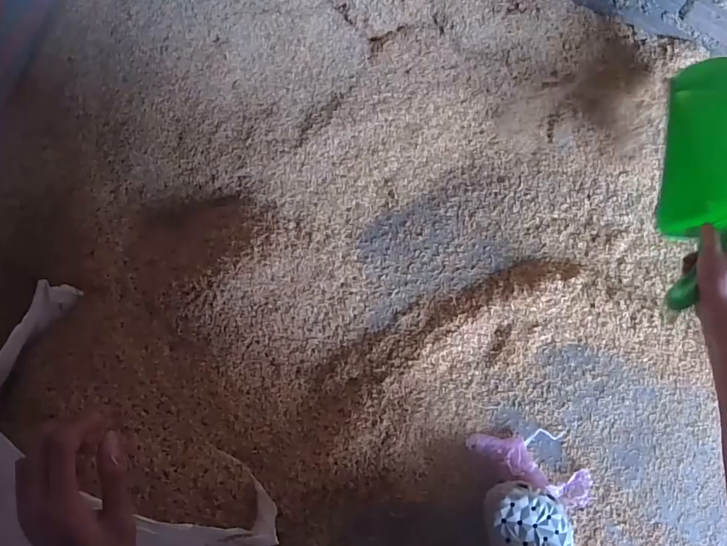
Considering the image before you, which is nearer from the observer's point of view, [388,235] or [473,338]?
[473,338]

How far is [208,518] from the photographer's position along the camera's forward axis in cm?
47.8

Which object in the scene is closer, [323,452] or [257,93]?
[323,452]

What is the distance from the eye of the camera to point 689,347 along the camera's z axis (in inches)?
24.00

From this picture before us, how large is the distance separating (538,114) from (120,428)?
0.806m

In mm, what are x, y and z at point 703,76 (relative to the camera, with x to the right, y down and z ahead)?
(492, -322, 515)

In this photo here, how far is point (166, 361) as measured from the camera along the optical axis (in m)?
0.580

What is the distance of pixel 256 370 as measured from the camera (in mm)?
629

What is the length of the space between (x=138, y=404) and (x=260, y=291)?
0.766ft

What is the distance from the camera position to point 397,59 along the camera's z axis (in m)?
0.723

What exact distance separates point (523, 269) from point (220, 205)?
0.501 m

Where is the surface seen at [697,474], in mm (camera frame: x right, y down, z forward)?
(525, 327, 546)

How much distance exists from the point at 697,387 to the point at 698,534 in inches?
10.07

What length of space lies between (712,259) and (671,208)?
0.186m

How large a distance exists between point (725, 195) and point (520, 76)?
0.406 m

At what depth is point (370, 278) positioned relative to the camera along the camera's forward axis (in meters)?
0.707

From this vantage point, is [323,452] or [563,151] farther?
[563,151]

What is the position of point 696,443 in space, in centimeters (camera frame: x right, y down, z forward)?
(52.9, 27.8, 56.6)

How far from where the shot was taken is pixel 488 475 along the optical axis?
581 millimetres

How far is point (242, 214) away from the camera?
0.699 m

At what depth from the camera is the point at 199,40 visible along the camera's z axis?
67.5 centimetres
